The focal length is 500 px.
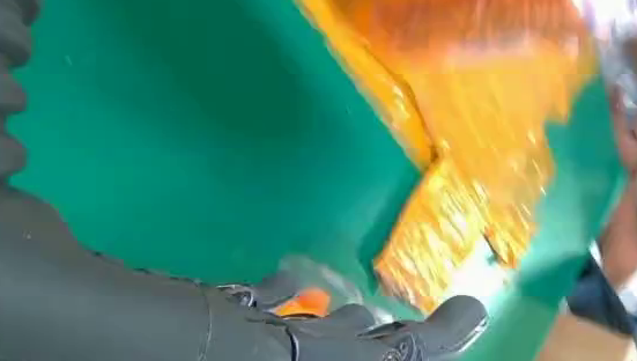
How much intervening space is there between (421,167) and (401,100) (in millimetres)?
71

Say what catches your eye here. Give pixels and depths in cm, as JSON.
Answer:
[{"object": "green table", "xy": [186, 129], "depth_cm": 28.5}]

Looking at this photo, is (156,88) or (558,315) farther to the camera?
(558,315)

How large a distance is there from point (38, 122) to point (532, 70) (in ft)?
1.497

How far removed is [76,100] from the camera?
0.246 m

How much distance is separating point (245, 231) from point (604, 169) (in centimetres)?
61.7

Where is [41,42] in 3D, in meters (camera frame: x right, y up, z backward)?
(-0.121, 0.061, -0.231)

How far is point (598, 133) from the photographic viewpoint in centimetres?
67.5

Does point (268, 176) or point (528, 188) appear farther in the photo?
point (528, 188)

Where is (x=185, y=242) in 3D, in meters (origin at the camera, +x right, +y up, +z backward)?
(-0.077, -0.036, -0.300)

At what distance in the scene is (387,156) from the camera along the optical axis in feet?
1.335

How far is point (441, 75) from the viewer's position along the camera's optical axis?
16.27 inches

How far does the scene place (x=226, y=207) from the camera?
31.4 centimetres

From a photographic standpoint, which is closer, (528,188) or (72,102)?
(72,102)

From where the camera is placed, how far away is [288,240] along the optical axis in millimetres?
354

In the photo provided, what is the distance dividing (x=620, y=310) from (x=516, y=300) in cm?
20.4

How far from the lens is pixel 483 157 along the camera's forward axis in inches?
19.12

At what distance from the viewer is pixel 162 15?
0.263m
